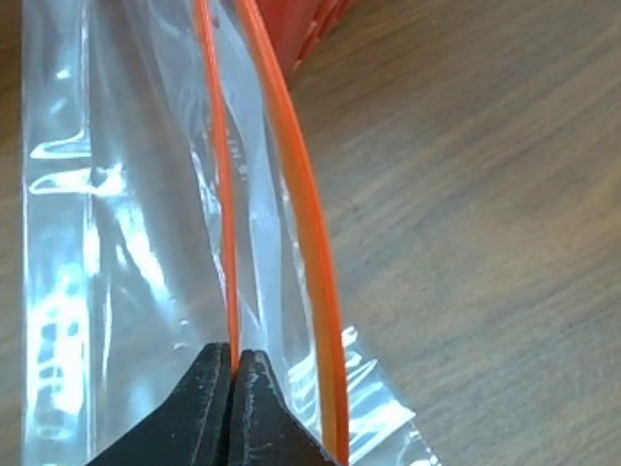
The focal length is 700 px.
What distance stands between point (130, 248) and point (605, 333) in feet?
0.756

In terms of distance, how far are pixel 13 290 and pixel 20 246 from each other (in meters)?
0.021

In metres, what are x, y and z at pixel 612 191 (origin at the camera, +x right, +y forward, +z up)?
(0.151, 0.355, 0.021)

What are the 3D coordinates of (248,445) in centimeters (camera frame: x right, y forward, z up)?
(-0.8, 9.1, -2.8)

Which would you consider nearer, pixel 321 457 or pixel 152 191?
pixel 321 457

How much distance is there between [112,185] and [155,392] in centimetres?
9.7

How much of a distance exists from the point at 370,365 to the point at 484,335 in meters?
0.057

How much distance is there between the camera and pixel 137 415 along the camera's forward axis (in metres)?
0.305

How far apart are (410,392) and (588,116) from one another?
0.551 ft

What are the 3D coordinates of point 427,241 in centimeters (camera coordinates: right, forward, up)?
(5.6, 33.9, -0.4)

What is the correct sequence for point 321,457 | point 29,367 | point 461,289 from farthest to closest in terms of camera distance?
point 461,289 > point 29,367 > point 321,457

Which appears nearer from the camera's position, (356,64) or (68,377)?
(68,377)

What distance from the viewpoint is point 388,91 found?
0.351 metres

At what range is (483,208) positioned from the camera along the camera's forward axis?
345mm

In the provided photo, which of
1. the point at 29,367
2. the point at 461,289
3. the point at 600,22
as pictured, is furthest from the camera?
the point at 600,22

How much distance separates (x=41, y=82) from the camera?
33.0 centimetres

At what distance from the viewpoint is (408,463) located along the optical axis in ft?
1.035

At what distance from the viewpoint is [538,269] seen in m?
0.342

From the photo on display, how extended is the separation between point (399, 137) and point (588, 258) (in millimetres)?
110

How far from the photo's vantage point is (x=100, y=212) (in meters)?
0.320

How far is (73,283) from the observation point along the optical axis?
314 millimetres

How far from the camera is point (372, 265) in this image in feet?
1.093
